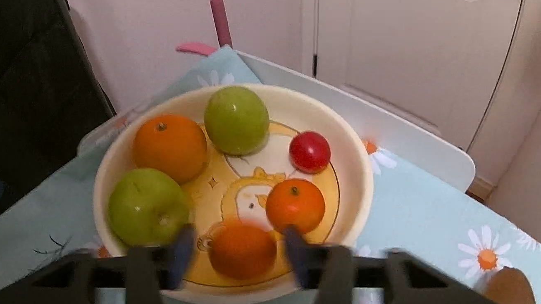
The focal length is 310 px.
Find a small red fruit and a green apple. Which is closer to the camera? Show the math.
Small red fruit: pixel (310, 151), depth ≈ 22.4 cm
Green apple: pixel (149, 207), depth ≈ 17.2 cm
Comparison: 17.2 < 22.4
Closer: green apple
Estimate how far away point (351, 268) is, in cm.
7.9
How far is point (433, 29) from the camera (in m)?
0.821
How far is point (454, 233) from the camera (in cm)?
18.7
